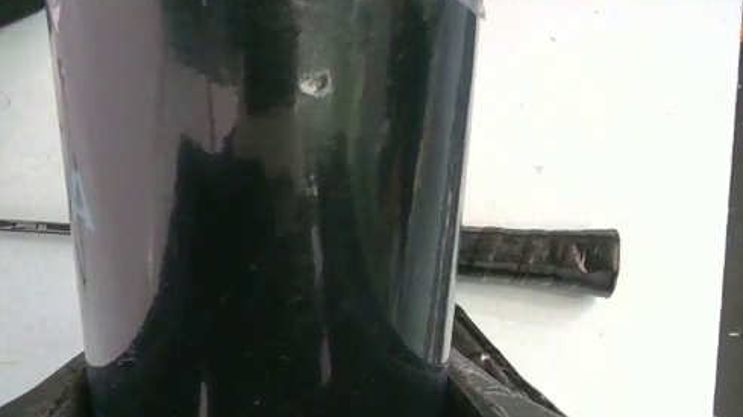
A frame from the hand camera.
Is 0.06 meters more than the distance from the fingertips to the glossy black tube at [261, 38]? (Y/N) N
